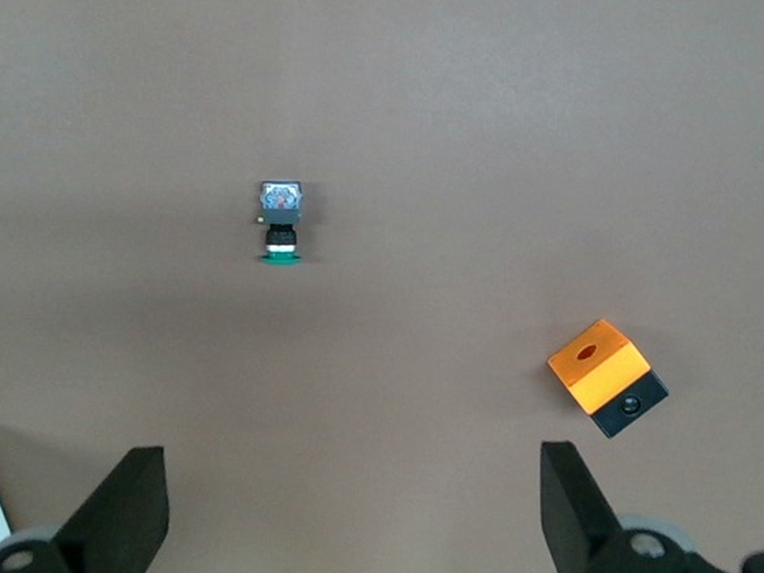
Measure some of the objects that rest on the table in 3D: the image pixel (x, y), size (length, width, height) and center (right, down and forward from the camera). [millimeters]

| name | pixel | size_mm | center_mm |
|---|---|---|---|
| orange and black block | [603, 369] | [75, 71, 74] | [212, 82, 619] |
| small teal electronic component | [280, 201] | [77, 35, 30] | [-93, -62, 602] |

